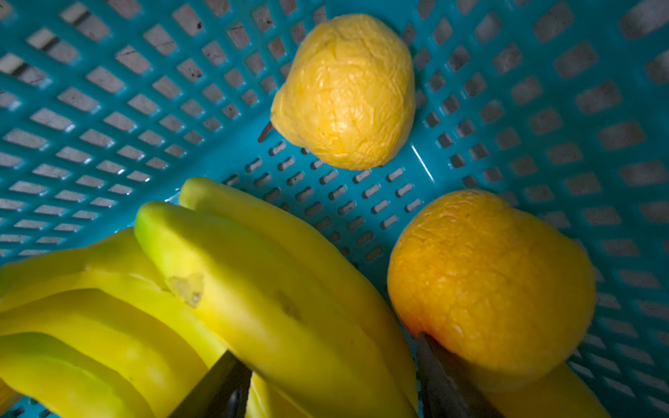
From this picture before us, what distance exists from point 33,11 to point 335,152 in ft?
0.276

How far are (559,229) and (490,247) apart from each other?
3.4 cm

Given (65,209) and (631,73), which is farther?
(65,209)

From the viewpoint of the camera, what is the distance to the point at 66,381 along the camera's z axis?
0.315 feet

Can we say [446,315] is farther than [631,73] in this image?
Yes

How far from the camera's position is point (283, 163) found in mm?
138

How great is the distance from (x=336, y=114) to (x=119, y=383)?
12.6cm

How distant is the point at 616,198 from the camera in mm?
72

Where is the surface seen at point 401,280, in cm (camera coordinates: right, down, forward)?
(2.4, 2.4, 9.3)

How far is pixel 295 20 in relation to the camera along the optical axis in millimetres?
97

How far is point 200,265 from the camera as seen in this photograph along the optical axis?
0.255 ft

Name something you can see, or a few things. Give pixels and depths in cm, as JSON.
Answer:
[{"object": "yellow pear-shaped fruit", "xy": [344, 90], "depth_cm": 8.4}, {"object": "orange-yellow fruit", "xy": [490, 284], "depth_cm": 7.6}, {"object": "bananas", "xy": [273, 295], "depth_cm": 7.6}]

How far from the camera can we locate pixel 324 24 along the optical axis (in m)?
0.091

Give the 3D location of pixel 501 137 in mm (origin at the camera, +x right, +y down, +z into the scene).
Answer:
(60, -24, 93)

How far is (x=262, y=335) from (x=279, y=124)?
3.18 inches

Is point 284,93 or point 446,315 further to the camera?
point 284,93

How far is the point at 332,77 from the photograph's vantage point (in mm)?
84

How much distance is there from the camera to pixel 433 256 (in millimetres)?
87
